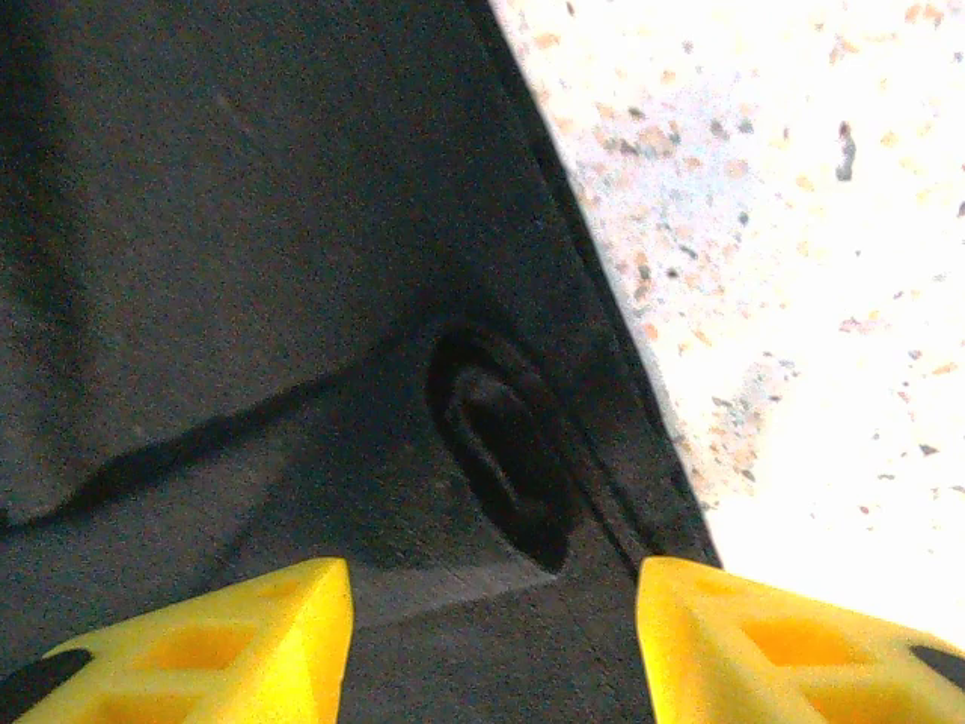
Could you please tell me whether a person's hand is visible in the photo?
No, none is visible.

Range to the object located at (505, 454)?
The depth is 0.109 metres.

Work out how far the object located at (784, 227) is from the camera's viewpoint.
I'd say 0.087 metres.

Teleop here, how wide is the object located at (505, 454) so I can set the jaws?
Looks like 0.021 metres.

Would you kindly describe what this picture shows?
Two yellow gripper fingers reach in over a dark, creased fabric-like item lying beside a pale speckled surface.

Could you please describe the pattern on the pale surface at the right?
It is speckled with small, irregular flecks in brown, orange and grey tones.

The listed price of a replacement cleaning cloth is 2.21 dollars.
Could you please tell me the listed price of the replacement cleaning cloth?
The listed price is 2.21 dollars.

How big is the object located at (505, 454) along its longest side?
It's about 0.045 metres long.

